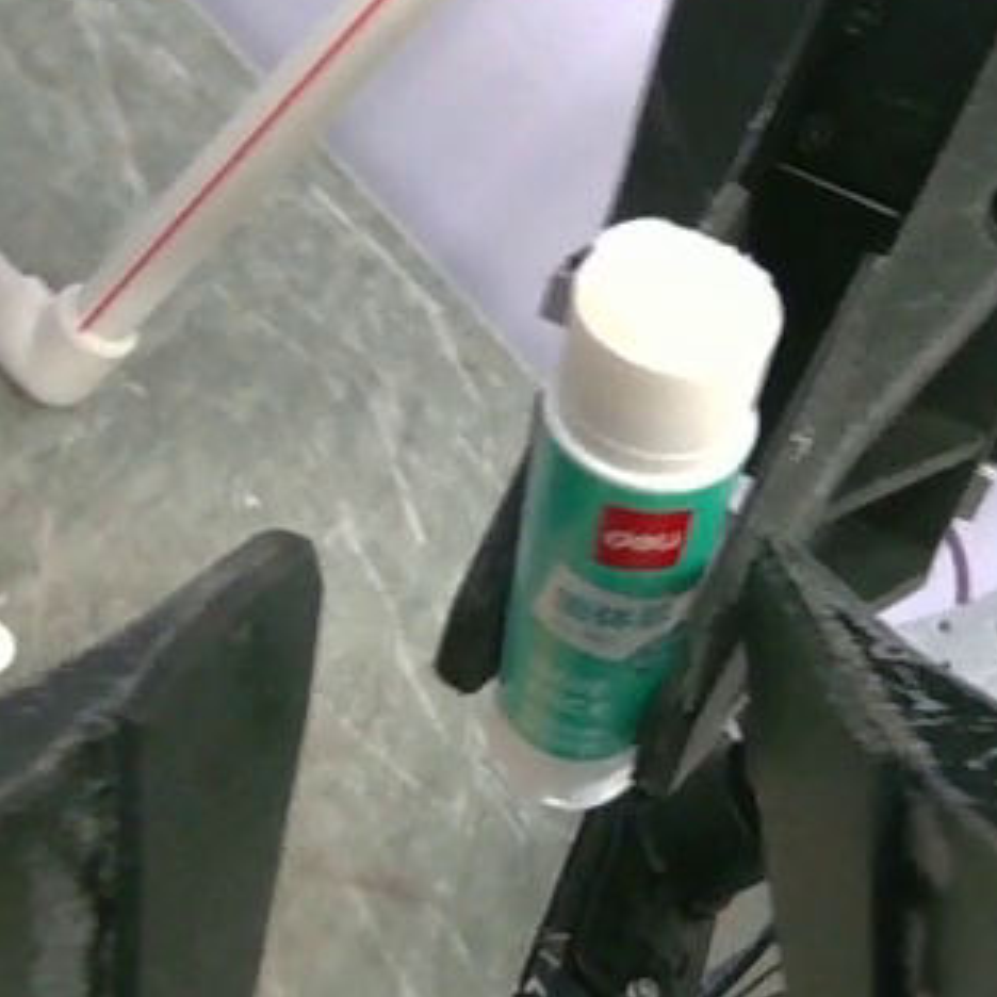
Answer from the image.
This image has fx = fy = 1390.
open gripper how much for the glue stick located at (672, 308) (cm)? Close to 1.9 centimetres.
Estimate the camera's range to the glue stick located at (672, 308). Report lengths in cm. The camera is 11.4 centimetres from the glue stick located at (672, 308).
